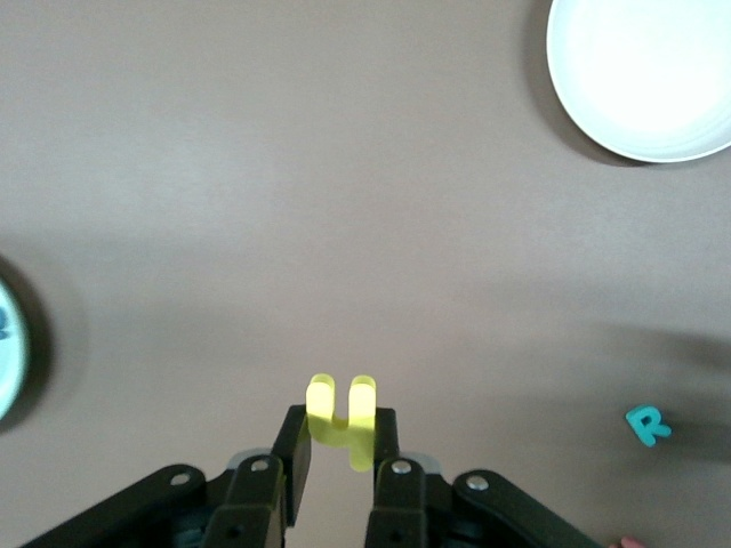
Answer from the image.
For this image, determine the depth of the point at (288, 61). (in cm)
38.6 cm or so.
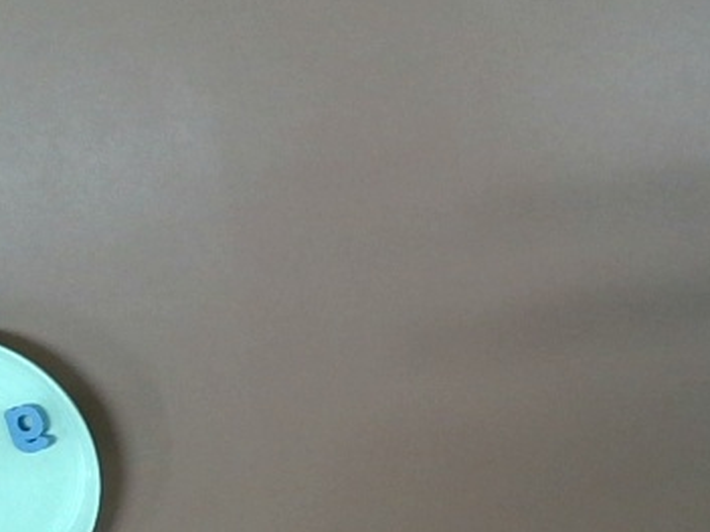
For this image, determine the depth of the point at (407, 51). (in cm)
51.3 cm or so.
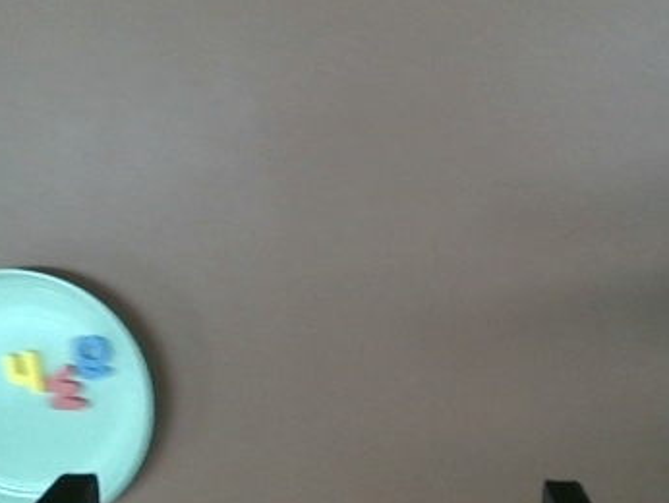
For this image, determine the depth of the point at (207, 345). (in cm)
57.9 cm or so.
